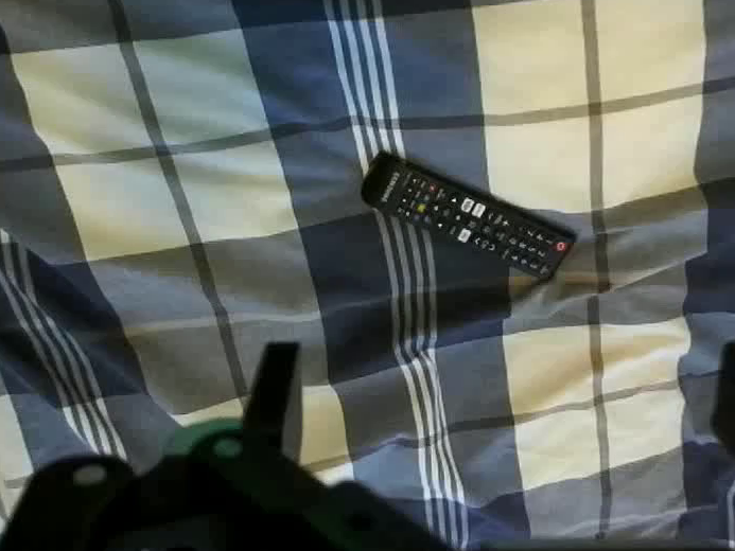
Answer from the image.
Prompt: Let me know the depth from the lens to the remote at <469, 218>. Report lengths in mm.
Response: 602 mm

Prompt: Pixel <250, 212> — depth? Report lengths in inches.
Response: 23.1 in

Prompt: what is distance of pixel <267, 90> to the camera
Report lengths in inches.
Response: 21.6 in

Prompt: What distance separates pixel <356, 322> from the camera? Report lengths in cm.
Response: 64.1 cm

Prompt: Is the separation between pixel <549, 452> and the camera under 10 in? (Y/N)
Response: N

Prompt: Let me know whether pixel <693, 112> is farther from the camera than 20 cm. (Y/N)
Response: Y

